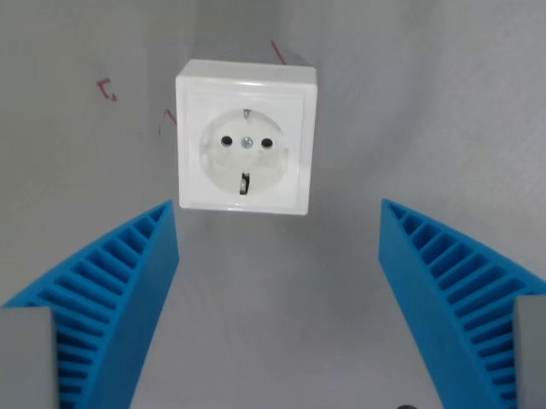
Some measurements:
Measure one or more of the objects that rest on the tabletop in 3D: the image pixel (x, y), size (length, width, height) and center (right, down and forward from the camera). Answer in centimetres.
- white power socket: [246, 130], [6.2, 5.9, 4.9], [-1.2, -3.5, 25.2] cm

